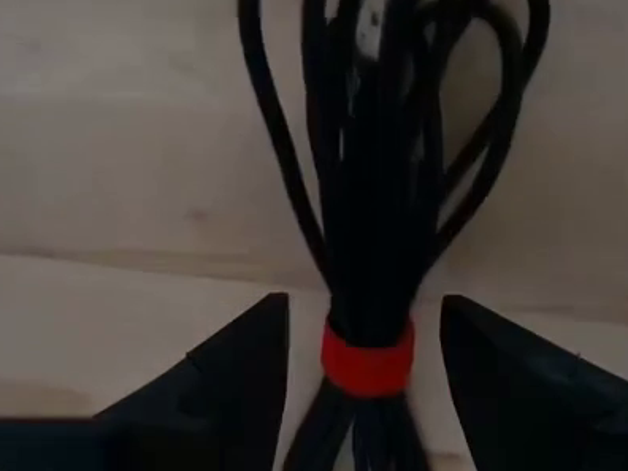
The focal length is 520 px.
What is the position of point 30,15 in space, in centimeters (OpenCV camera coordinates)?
(-6.9, -5.4, 12.5)

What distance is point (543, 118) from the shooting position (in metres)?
0.105

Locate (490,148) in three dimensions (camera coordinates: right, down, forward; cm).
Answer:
(3.8, -1.9, 11.0)

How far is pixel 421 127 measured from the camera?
10.3 centimetres

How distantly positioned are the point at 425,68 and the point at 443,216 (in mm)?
34

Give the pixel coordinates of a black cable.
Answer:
[371, 165]

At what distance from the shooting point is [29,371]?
0.170m

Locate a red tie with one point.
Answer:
[368,357]

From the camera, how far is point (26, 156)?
140 millimetres

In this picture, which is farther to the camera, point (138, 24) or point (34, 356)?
point (34, 356)

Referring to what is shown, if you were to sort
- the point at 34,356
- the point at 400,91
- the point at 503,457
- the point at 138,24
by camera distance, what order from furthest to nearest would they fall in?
the point at 34,356, the point at 138,24, the point at 400,91, the point at 503,457

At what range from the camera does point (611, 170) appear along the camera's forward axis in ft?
0.347

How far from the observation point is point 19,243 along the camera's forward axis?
152 mm

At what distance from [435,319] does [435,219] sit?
3.0 centimetres

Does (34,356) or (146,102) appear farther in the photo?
(34,356)

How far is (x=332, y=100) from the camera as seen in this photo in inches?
4.00

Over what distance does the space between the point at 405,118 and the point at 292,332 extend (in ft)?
0.221

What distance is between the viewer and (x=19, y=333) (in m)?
0.165

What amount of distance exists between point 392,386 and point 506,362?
4.7 centimetres
